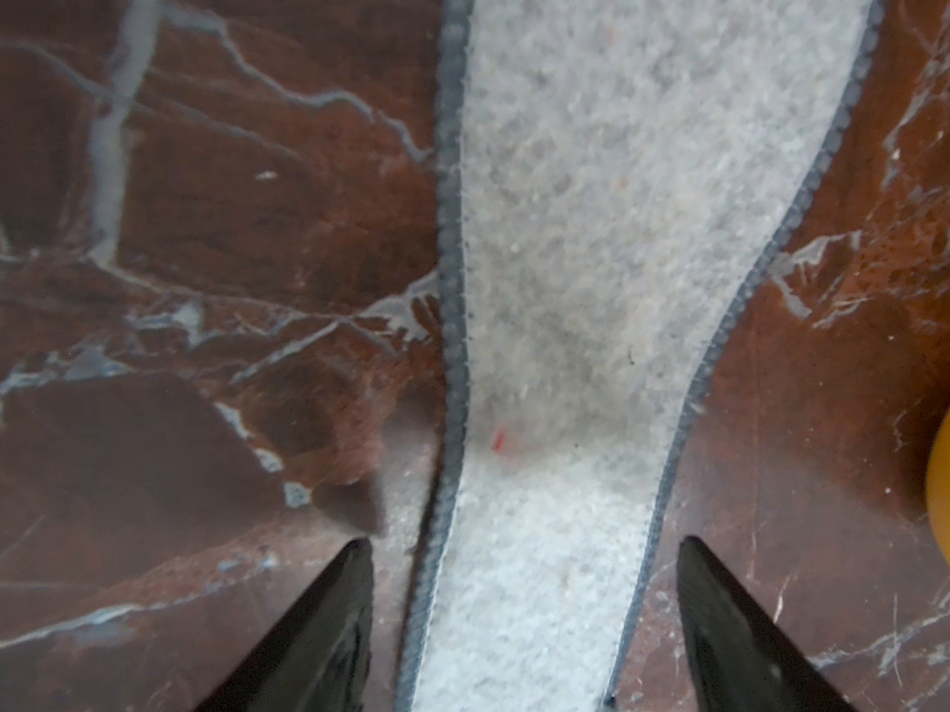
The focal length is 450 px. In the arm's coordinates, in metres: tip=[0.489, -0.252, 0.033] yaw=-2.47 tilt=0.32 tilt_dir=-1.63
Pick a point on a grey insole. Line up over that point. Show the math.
Grey insole: pixel (619, 149)
Spot straight below the gripper: (520, 530)
Gap right in the picture ≈ 0.019 m
Gap up in the picture ≈ 0.078 m
Picture right, in the arm's axes = (cos(yaw), sin(yaw)) = (cos(-2.47), sin(-2.47)) = (-0.783, -0.622)
Picture up, in the arm's axes = (-sin(yaw), cos(yaw)) = (0.622, -0.783)
Move = gap right * picture right + gap up * picture up = 0.019 * (-0.783, -0.622) + 0.078 * (0.622, -0.783) = (0.034, -0.073) m
Target = tip + move = (0.489, -0.252) + (0.034, -0.073) = (0.523, -0.325) m
Length of the move = sqrt(0.034^2 + (-0.073)^2) = 0.081 m
Lined up before the move (within 0.02 m)? 0.081 >= 0.02, so no
